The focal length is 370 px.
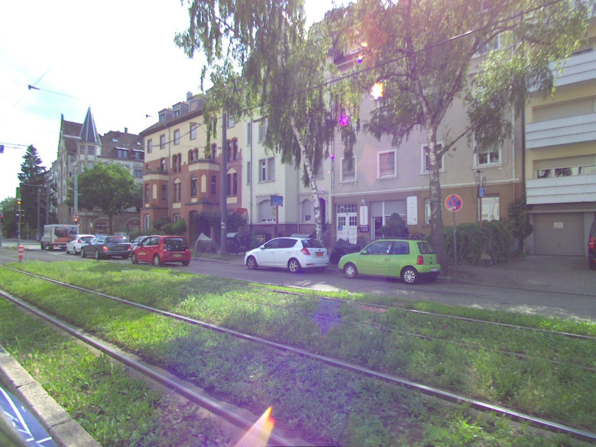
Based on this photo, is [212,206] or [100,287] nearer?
[100,287]

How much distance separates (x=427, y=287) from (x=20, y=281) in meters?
12.5

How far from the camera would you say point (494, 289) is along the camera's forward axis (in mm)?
10862

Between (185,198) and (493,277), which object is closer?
(493,277)

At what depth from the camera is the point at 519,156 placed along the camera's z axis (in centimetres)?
1982

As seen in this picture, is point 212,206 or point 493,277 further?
point 212,206

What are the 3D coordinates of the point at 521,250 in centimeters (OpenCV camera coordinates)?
(1166, 135, 1904)

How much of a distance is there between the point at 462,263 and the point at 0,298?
15.7 m

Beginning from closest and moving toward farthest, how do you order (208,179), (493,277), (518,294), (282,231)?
(518,294) < (493,277) < (282,231) < (208,179)

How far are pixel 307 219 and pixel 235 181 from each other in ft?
33.3

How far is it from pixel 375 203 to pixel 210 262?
11965 millimetres

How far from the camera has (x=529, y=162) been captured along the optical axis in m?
19.5

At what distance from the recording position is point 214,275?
14.5 meters

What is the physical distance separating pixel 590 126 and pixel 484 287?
11.5 m

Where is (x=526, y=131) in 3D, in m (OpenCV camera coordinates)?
(11.73, -4.57, 18.69)

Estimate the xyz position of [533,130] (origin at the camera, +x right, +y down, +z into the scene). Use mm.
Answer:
(11929, -4557, 18497)

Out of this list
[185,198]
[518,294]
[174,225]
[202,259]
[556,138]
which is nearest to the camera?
[518,294]

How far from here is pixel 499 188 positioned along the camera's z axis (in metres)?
20.5

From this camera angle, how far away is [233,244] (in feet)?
75.9

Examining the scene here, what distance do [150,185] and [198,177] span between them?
34.7 ft

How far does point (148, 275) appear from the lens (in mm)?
12953

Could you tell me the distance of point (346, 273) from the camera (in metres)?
13.2

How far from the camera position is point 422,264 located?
1157 cm
